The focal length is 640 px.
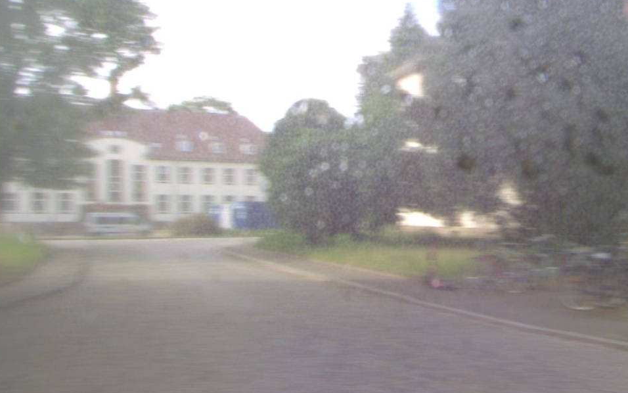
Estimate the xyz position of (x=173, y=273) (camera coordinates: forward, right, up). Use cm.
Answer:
(1925, -394, -212)

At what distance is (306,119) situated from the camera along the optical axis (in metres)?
29.6

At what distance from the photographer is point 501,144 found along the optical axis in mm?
19178

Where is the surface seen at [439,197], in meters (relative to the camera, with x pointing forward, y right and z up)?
(23.05, 4.60, -0.02)

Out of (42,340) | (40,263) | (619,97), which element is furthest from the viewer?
(40,263)

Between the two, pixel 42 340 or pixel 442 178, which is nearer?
pixel 42 340

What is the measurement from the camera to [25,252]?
23665mm

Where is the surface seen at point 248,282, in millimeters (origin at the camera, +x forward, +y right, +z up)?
(16244, -1549, -2038)

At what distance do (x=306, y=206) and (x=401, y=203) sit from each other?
4.98 meters

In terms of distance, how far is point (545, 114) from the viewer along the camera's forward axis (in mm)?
18434

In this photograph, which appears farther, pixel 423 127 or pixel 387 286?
pixel 423 127

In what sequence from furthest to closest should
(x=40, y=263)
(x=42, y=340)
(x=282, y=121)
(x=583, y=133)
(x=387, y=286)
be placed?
(x=282, y=121) → (x=40, y=263) → (x=583, y=133) → (x=387, y=286) → (x=42, y=340)

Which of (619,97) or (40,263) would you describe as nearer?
(619,97)

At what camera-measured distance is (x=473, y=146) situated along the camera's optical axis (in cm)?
1927

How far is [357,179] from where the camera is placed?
88.6ft

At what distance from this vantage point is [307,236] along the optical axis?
30.9m

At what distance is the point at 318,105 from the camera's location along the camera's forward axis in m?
30.1

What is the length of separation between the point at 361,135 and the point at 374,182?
3.10 m

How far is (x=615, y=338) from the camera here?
8.05 meters

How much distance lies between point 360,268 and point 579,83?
8.63 meters

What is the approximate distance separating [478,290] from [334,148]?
48.4ft

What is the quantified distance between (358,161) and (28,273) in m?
13.4

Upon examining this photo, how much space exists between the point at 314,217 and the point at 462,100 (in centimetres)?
934
